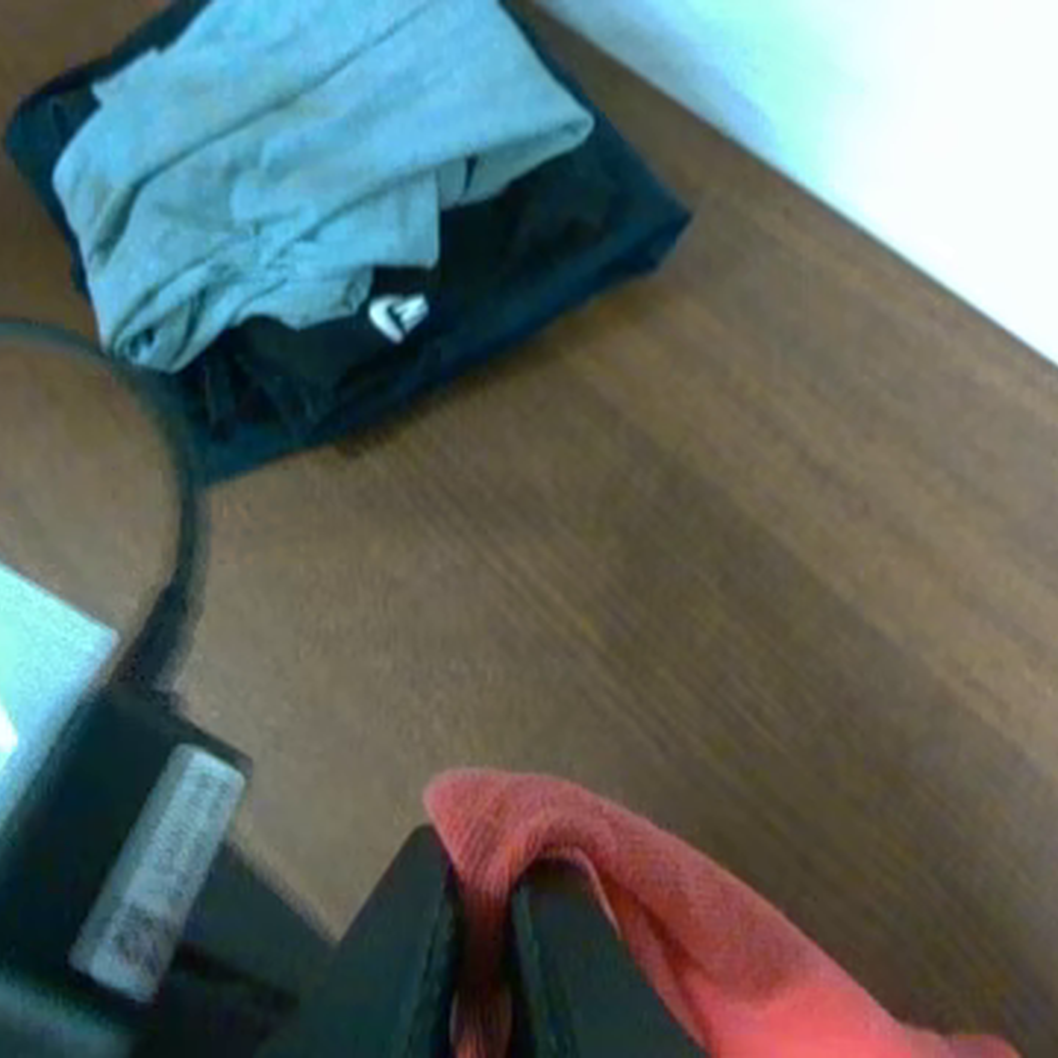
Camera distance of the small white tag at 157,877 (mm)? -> 114 millimetres
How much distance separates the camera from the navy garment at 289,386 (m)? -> 0.427 metres
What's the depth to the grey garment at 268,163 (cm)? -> 40.7 centimetres
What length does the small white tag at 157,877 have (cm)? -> 3.0 centimetres
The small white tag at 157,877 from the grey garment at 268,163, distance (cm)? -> 35.8 centimetres
